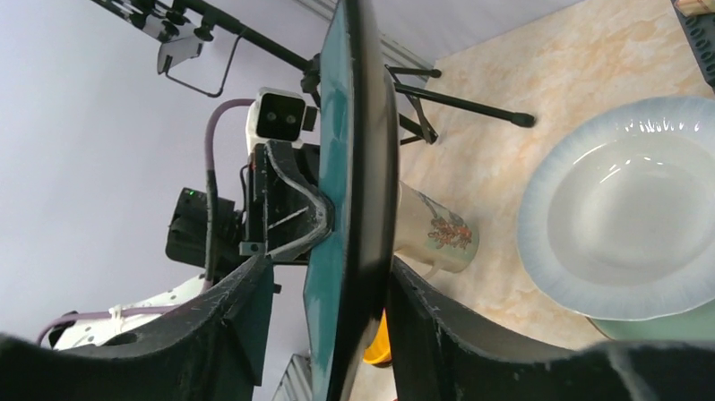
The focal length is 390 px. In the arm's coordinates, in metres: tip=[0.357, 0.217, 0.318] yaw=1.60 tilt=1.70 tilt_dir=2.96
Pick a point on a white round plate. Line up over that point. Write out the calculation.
White round plate: at (615, 220)
Where the gripper would land: below the image
Offset right in the image ≈ 0.050 m
Offset up in the image ≈ 0.153 m
Image right, in the arm's axes = (cos(yaw), sin(yaw)) = (cos(1.60), sin(1.60)) = (-0.029, 1.000)
Image up, in the arm's axes = (-sin(yaw), cos(yaw)) = (-1.000, -0.029)
Move = offset right × image right + offset up × image up = 0.050 × (-0.029, 1.000) + 0.153 × (-1.000, -0.029) = (-0.154, 0.046) m
Goal = tip + move = (0.357, 0.217) + (-0.154, 0.046) = (0.203, 0.263) m
Length of the move = √((-0.154)² + 0.046²) = 0.161 m
Lined up before moving (within 0.02 m)? 0.161 ≥ 0.02, so no
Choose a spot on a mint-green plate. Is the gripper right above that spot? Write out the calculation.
Mint-green plate: at (690, 325)
Where the gripper would land: below the image
Offset right in the image ≈ 0.034 m
Offset up in the image ≈ 0.066 m
Image right, in the arm's axes = (cos(yaw), sin(yaw)) = (cos(1.60), sin(1.60)) = (-0.029, 1.000)
Image up, in the arm's axes = (-sin(yaw), cos(yaw)) = (-1.000, -0.029)
Move = offset right × image right + offset up × image up = 0.034 × (-0.029, 1.000) + 0.066 × (-1.000, -0.029) = (-0.067, 0.032) m
Goal = tip + move = (0.357, 0.217) + (-0.067, 0.032) = (0.290, 0.249) m
Length of the move = √((-0.067)² + 0.032²) = 0.074 m
Lined up (within 0.02 m)? 0.074 ≥ 0.02, so no
